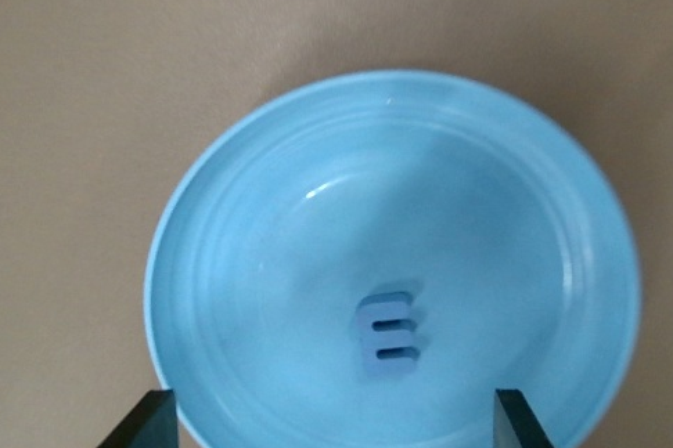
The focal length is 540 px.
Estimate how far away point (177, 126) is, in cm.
21.9
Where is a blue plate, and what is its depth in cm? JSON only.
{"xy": [424, 185], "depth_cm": 21.9}
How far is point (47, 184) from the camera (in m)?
0.224
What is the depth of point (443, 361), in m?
0.237
